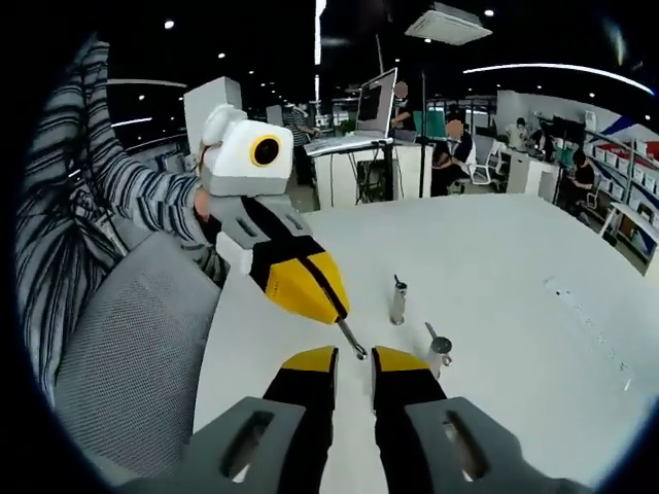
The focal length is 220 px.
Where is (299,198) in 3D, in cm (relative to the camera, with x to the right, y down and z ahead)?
(-65.3, -79.9, 312.7)

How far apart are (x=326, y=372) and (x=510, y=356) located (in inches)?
9.89

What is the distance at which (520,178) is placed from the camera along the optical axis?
88.78 inches

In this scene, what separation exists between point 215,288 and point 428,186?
2.186 m

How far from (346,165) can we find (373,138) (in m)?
1.398

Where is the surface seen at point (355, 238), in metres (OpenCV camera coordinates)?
(0.026, -0.029, 0.458)

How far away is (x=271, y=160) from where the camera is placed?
0.530 feet

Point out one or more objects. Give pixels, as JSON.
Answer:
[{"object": "thin steel cotter pin", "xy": [350, 337]}]

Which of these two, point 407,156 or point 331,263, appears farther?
point 407,156

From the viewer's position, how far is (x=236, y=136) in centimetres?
13.1

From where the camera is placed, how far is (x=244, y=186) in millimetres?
161

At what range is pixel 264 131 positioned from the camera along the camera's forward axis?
0.467ft

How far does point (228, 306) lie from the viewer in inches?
12.32

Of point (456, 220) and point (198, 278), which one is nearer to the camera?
point (198, 278)

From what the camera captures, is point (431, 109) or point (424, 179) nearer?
point (431, 109)

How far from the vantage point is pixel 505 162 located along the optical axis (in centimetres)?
255.3

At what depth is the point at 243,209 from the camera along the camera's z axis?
157 mm

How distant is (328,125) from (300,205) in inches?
99.56
